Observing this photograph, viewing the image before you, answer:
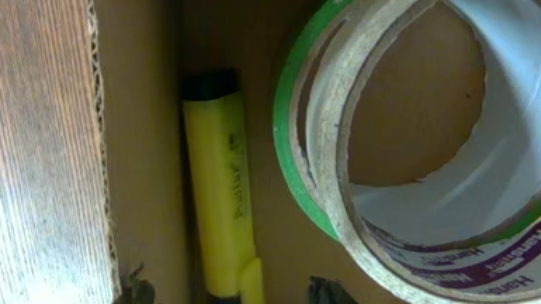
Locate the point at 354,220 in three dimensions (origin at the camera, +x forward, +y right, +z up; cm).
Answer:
(11.2, 2.0, -1.6)

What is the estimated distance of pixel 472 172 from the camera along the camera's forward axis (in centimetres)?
17.3

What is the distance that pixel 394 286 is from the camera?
11.6 centimetres

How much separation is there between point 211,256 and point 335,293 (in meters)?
0.10

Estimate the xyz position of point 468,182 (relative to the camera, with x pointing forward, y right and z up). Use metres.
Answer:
(0.171, 0.071, -0.011)

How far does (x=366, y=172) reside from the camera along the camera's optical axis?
188 millimetres

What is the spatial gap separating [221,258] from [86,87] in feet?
0.28

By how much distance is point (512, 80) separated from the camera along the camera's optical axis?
0.541 ft

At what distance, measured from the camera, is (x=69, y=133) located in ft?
0.59

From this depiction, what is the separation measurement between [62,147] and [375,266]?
13.2 centimetres

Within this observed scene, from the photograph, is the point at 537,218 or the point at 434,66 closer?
the point at 537,218

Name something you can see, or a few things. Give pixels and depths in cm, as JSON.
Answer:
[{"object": "yellow highlighter", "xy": [224, 209], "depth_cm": 17.2}, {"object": "green-edged roll", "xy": [287, 125], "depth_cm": 14.2}]

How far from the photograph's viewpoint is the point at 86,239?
19.2 centimetres

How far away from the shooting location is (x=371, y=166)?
0.19m

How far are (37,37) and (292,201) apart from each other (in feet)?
0.39

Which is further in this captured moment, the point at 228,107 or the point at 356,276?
the point at 356,276

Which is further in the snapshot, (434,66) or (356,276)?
(356,276)

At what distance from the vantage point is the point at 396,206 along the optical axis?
0.18 metres
